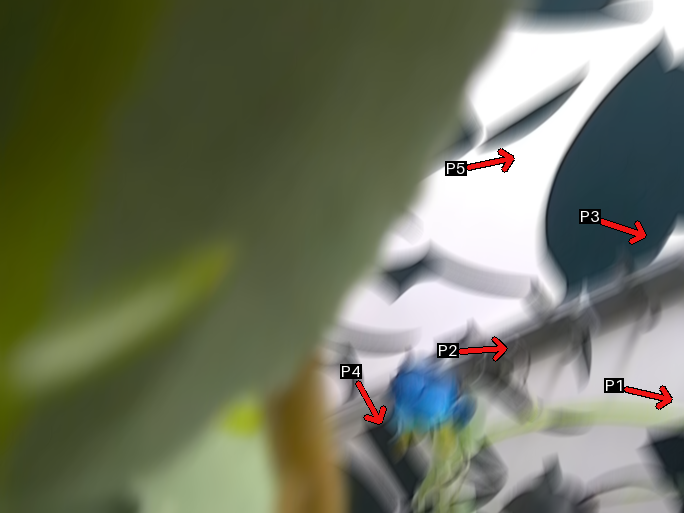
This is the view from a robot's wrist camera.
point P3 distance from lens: 53.5 cm
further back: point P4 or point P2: point P4
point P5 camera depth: 56.1 cm
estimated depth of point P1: 58.0 cm
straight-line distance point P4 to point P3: 35.7 cm
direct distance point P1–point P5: 27.6 cm
